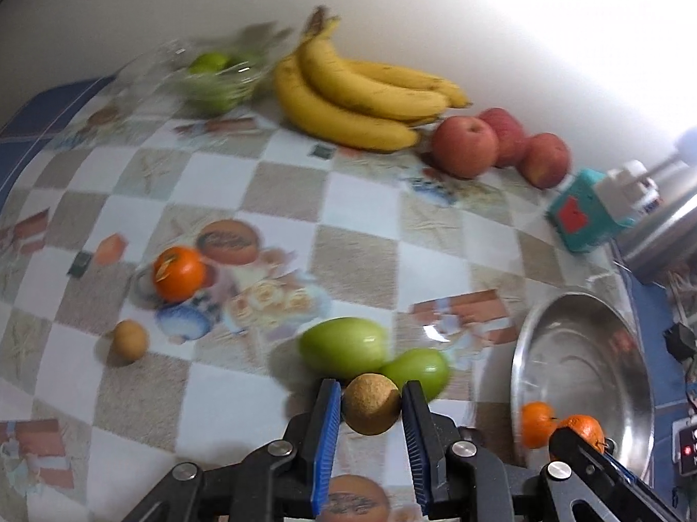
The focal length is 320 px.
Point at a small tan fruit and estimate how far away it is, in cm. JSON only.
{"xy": [371, 404], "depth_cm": 11.8}
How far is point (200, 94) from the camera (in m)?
0.24
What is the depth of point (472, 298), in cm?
25.8
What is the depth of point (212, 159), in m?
0.25
